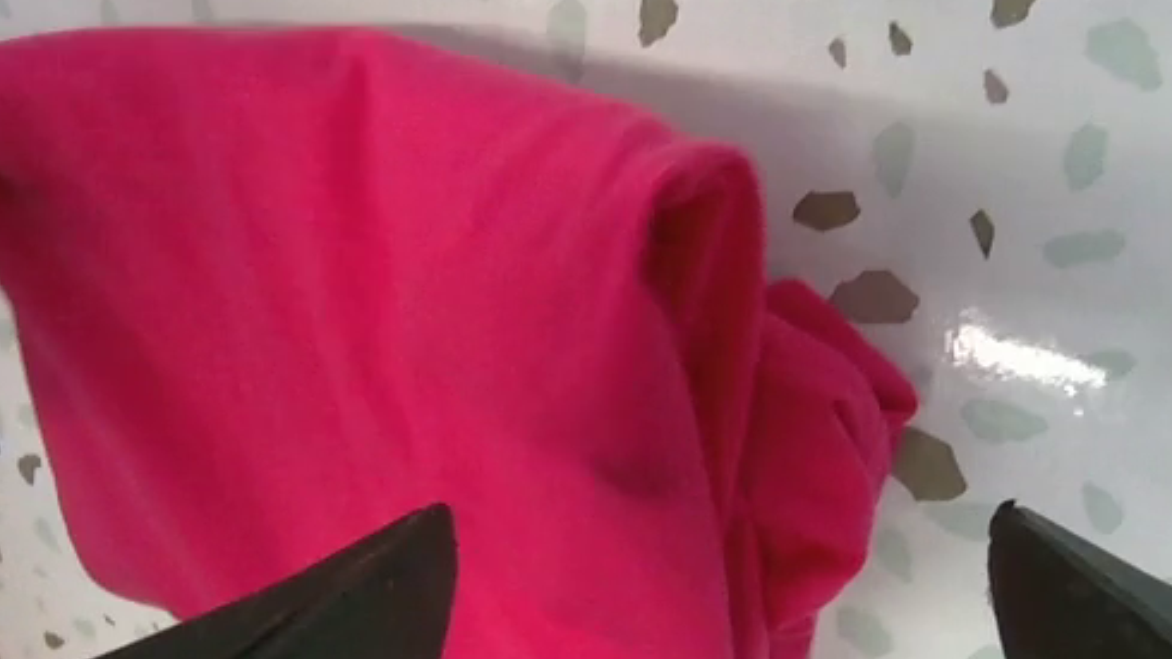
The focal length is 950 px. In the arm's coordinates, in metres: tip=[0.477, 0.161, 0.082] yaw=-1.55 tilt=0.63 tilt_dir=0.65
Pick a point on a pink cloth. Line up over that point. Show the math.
Pink cloth: at (343, 279)
Where the gripper would land: (782, 459)
Offset right in the picture ≈ -0.093 m
Offset up in the picture ≈ 0.026 m
Picture right, in the arm's axes = (cos(yaw), sin(yaw)) = (cos(-1.55), sin(-1.55)) = (0.021, -1.000)
Picture up, in the arm's axes = (-sin(yaw), cos(yaw)) = (1.000, 0.021)
Move = offset right · picture right + offset up · picture up = -0.093 · (0.021, -1.000) + 0.026 · (1.000, 0.021) = (0.024, 0.094) m
Goal = tip + move = (0.477, 0.161) + (0.024, 0.094) = (0.501, 0.255) m
Distance to move = √(0.024² + 0.094²) = 0.097 m
Lined up to begin with (within 0.02 m)? 0.097 ≥ 0.02, so no
